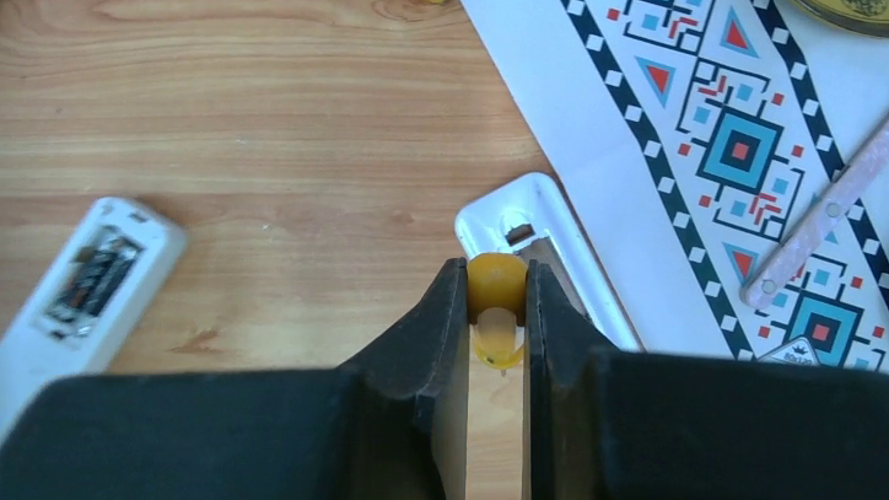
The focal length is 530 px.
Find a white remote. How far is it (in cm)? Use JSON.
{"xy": [81, 310], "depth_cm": 22.1}
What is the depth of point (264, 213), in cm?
24.2
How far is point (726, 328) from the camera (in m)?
0.249
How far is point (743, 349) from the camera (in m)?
0.249
